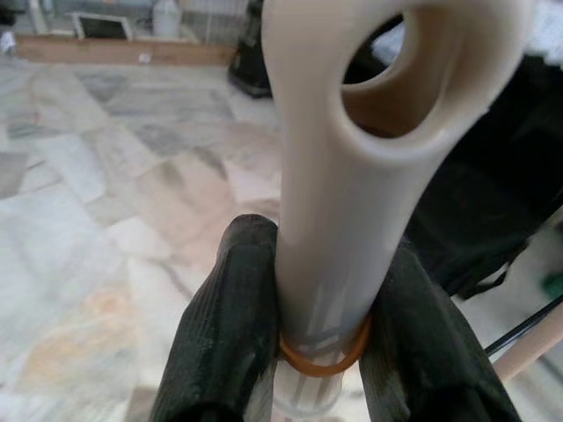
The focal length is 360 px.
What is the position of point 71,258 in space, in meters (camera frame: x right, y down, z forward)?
(-0.531, 0.124, 0.892)

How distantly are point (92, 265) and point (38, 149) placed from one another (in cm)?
50.2

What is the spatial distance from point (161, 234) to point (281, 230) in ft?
3.334

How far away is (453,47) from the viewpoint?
6.5 cm

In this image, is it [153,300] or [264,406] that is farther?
[153,300]

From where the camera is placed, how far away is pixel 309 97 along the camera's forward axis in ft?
0.204

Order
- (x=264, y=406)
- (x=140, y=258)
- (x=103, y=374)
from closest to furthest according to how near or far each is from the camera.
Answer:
(x=264, y=406), (x=103, y=374), (x=140, y=258)

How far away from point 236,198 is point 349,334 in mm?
1157

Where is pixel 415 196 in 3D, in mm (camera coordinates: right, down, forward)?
(24, -2, 65)

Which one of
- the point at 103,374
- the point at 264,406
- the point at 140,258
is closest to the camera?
the point at 264,406

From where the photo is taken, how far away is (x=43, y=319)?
785mm

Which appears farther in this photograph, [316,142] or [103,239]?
[103,239]

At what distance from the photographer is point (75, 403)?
68.8 centimetres

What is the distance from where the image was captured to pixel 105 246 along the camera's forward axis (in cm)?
93.9

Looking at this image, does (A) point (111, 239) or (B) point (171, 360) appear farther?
(A) point (111, 239)

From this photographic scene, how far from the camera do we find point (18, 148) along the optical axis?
1.112 metres

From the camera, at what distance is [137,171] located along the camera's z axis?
117.7 centimetres

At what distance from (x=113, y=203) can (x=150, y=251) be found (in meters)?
0.207

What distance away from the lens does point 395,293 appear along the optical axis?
0.067 metres

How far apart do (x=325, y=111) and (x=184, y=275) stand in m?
0.940

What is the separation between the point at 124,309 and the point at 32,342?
18.1 centimetres

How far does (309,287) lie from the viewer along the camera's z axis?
0.062m

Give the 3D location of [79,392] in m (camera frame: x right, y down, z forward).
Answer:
(-0.403, 0.361, 0.703)
